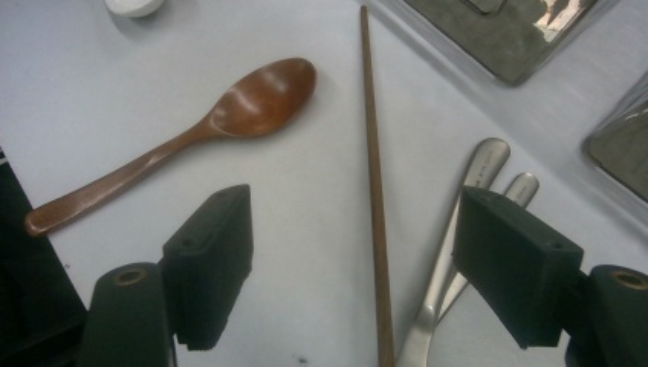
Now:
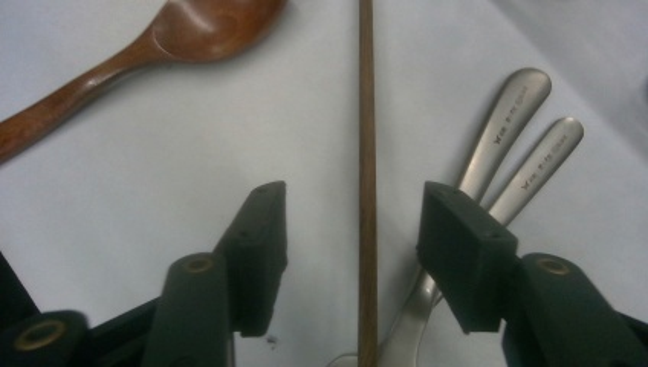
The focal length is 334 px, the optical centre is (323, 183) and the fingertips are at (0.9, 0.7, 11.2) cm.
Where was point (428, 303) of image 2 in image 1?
[432, 318]
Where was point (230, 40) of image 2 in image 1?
[268, 121]
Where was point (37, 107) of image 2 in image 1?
[120, 171]
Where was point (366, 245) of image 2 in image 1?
[380, 272]
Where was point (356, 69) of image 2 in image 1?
[364, 141]
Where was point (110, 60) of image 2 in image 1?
[179, 136]
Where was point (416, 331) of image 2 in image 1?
[424, 342]
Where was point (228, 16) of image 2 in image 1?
[268, 104]
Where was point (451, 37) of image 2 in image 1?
[433, 117]
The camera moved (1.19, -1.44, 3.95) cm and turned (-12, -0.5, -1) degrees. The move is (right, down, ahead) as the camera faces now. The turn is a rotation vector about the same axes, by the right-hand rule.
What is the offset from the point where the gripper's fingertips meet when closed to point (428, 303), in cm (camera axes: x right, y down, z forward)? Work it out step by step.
Match in image 1: (432, 318)
Lens distortion: small
Without the rotation = (432, 318) rotated by (12, 0.5, 1) degrees = (427, 244)
Disparity in y = 244 - 303 = -59 px
Pixels from centre = 244 - 183 = 61 px
Depth = (focal length * move down - pixels from centre * move ahead) / disparity = (334 * (-1.44) - 61 * 3.95) / (-59) = (-480.96 - 240.95) / (-59) = -721.91 / (-59) = 12.2 cm
Right of the camera = (x - centre x) * depth / focal length = (428 - 323) * 12.2 / 334 = 3.8 cm
Down from the camera = (y - centre y) * depth / focal length = (303 - 183) * 12.2 / 334 = 4.4 cm
From the fingertips = (right, down, depth) - fingertips = (3.8, 4.4, 12.2) - (0.9, 0.7, 11.2) = (2.9, 3.7, 1.0) cm
Between the fingers? no
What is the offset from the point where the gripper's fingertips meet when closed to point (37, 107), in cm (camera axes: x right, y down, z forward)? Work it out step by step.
Match in image 1: (120, 171)
Lens distortion: small
Without the rotation = (120, 171) rotated by (12, 0.5, 1) degrees = (119, 96)
Disparity in x = 119 - 37 = 82 px
Pixels from centre = 119 - 323 = -204 px
Depth = (focal length * move right - pixels from centre * move ahead) / disparity = (334 * 1.19 - (-204) * 3.95) / 82 = (397.46 - (-805.8)) / 82 = 1203.26 / 82 = 14.7 cm
Right of the camera: about -12.8 cm
Down from the camera: about -3.4 cm
From the fingertips = (right, down, depth) - fingertips = (-12.8, -3.4, 14.7) - (0.9, 0.7, 11.2) = (-13.7, -4.1, 3.5) cm
Between the fingers? no
